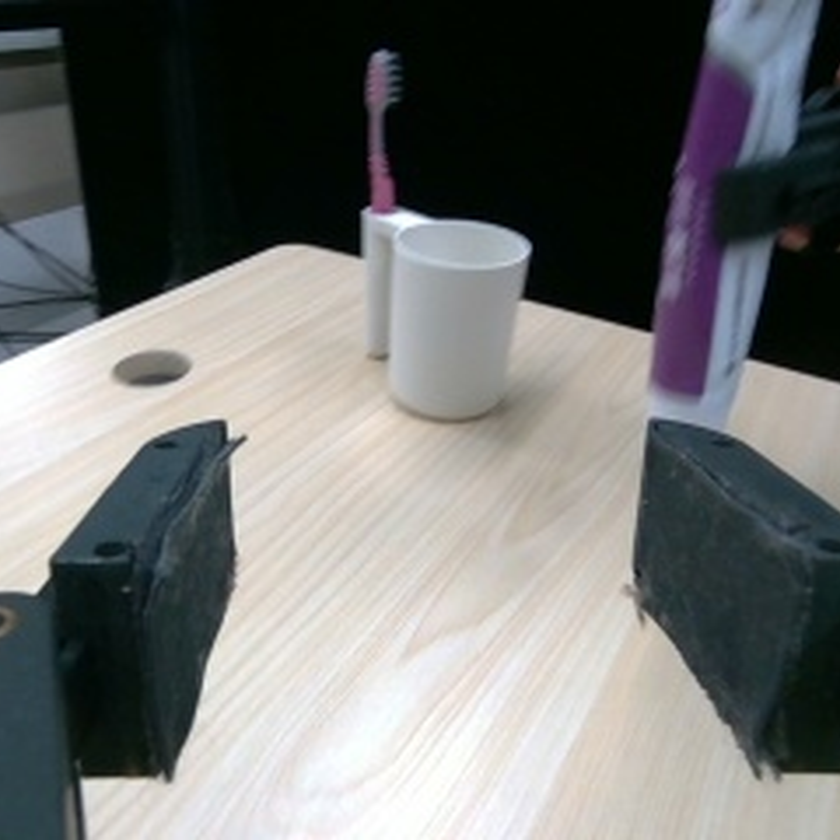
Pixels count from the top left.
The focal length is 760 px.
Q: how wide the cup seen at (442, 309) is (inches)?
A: 3 inches
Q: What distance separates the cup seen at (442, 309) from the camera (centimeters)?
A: 40 centimeters
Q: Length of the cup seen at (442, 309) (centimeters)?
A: 12 centimeters
